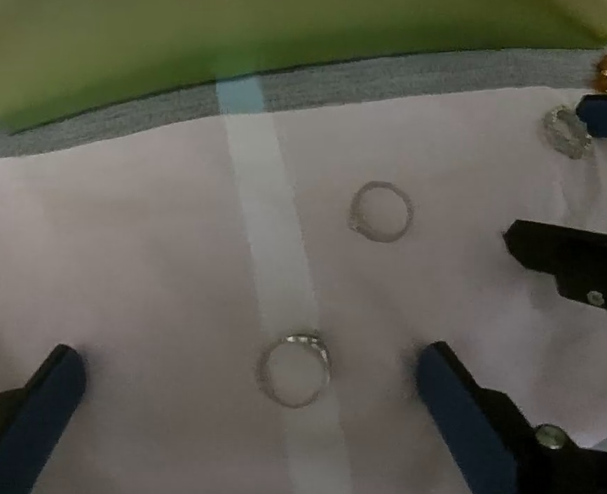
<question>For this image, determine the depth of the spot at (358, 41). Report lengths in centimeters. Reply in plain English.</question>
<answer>Seen from the camera, the spot at (358, 41) lies at a depth of 13.3 cm.</answer>
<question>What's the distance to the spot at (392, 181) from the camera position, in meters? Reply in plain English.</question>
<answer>From the lens, the spot at (392, 181) is about 0.129 m away.</answer>
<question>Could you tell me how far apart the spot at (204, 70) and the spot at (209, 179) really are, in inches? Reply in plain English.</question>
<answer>The direct distance between the spot at (204, 70) and the spot at (209, 179) works out to 1.5 in.</answer>
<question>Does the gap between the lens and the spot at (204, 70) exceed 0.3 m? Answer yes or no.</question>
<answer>no</answer>
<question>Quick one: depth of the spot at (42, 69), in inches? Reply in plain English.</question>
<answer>The spot at (42, 69) is at a depth of 4.0 in.</answer>
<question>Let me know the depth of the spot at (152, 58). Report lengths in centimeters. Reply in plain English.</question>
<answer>From where the picture was taken, the spot at (152, 58) is about 11.6 cm away.</answer>
